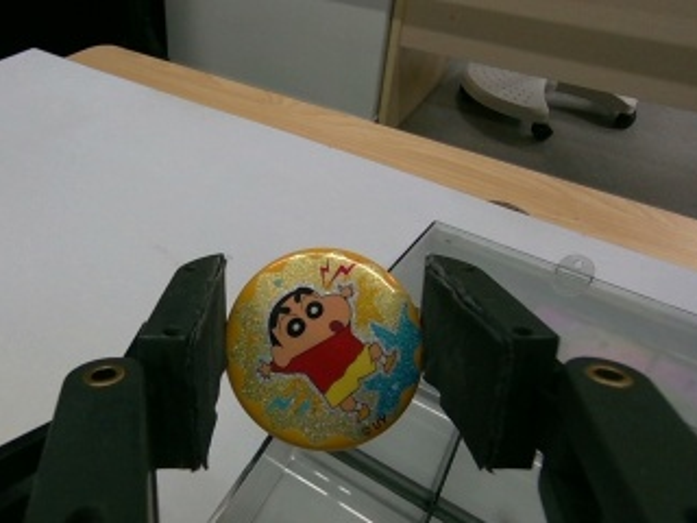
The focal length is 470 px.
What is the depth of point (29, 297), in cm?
27.8
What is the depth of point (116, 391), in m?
0.062
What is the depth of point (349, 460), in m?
0.203
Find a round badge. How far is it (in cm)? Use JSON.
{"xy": [323, 338], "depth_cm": 9.0}
